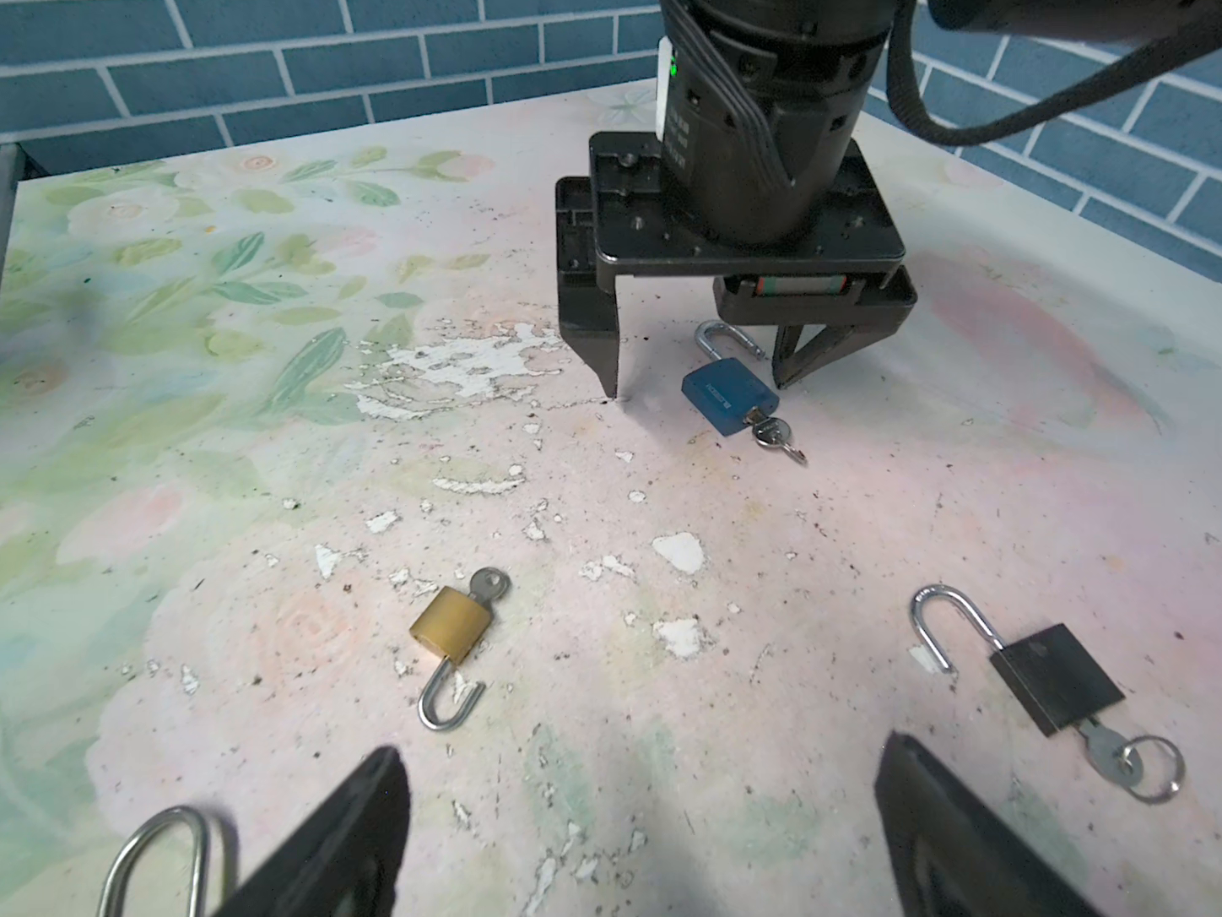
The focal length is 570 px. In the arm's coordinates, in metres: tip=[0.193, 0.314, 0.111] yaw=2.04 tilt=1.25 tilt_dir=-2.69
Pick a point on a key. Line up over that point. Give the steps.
Key: pixel (770, 431)
Where the gripper would land: (612, 888)
Gap right in the picture ≈ 0.074 m
Gap up in the picture ≈ 0.173 m
Picture right, in the arm's axes = (cos(yaw), sin(yaw)) = (cos(2.04), sin(2.04)) = (-0.452, 0.892)
Picture up, in the arm's axes = (-sin(yaw), cos(yaw)) = (-0.892, -0.452)
Move = gap right × picture right + gap up × picture up = 0.074 × (-0.452, 0.892) + 0.173 × (-0.892, -0.452) = (-0.188, -0.012) m
New position = tip + move = (0.193, 0.314) + (-0.188, -0.012) = (0.005, 0.302) m
Distance to move = √((-0.188)² + (-0.012)²) = 0.188 m
Lined up before moving (within 0.02 m)? 0.188 ≥ 0.02, so no
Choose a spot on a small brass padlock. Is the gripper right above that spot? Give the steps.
Small brass padlock: pixel (455, 618)
Where the gripper would land: (612, 888)
Gap right in the picture ≈ -0.058 m
Gap up in the picture ≈ 0.072 m
Picture right, in the arm's axes = (cos(yaw), sin(yaw)) = (cos(2.04), sin(2.04)) = (-0.452, 0.892)
Picture up, in the arm's axes = (-sin(yaw), cos(yaw)) = (-0.892, -0.452)
Move = gap right × picture right + gap up × picture up = -0.058 × (-0.452, 0.892) + 0.072 × (-0.892, -0.452) = (-0.038, -0.084) m
New position = tip + move = (0.193, 0.314) + (-0.038, -0.084) = (0.155, 0.230) m
Distance to move = √((-0.038)² + (-0.084)²) = 0.092 m
Lined up (within 0.02 m)? 0.092 ≥ 0.02, so no
